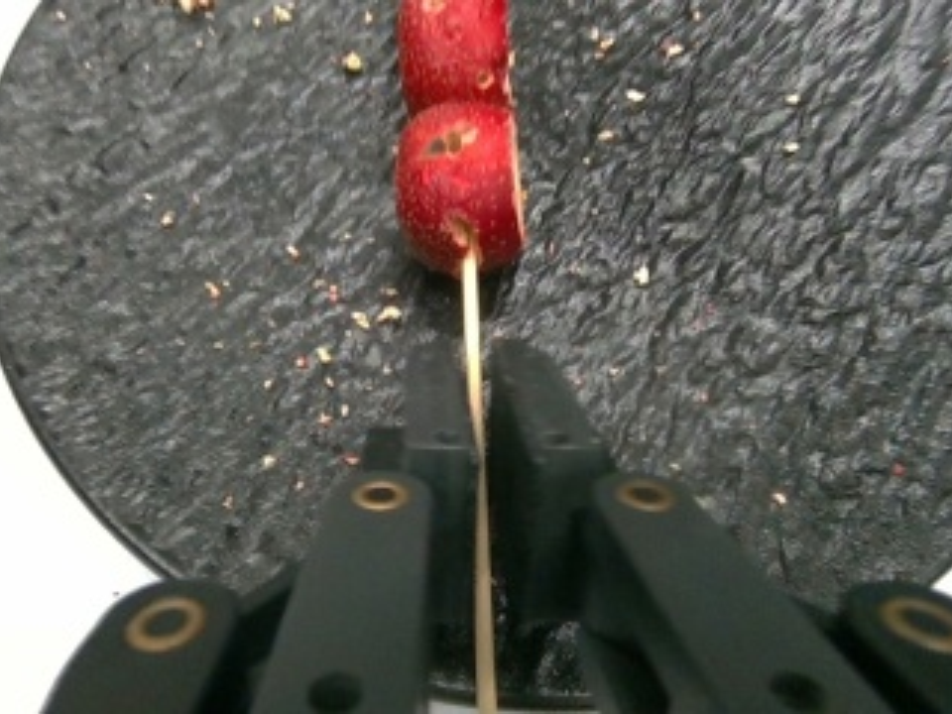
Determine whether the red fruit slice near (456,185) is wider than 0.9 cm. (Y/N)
Y

